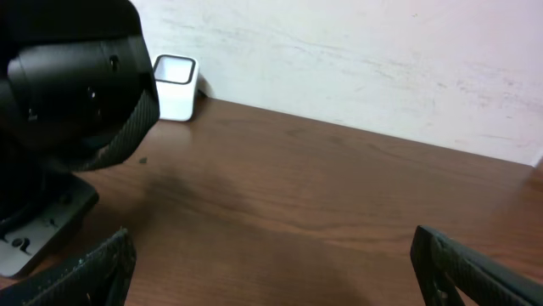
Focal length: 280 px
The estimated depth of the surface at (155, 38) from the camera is 554 mm.
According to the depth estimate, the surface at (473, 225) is 380 mm from the camera.
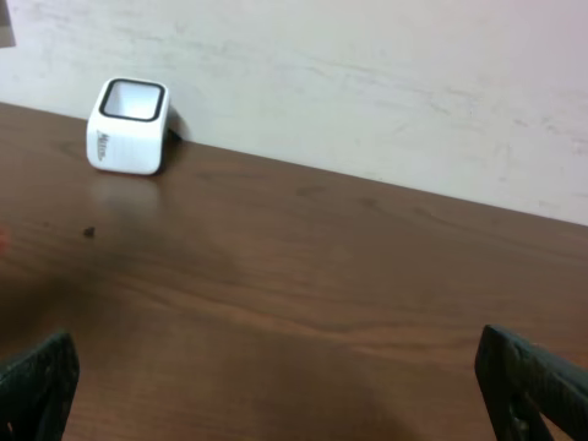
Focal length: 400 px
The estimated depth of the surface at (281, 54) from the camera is 527 mm.
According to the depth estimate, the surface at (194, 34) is 521 mm from the camera.
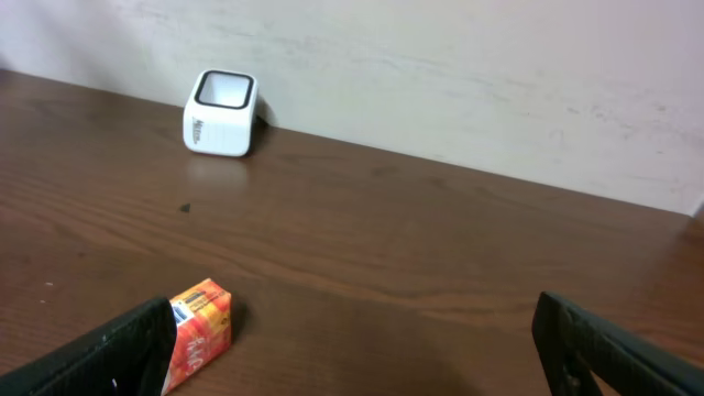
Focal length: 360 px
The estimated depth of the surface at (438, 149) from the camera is 589 mm.
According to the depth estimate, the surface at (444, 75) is 531 mm from the camera.
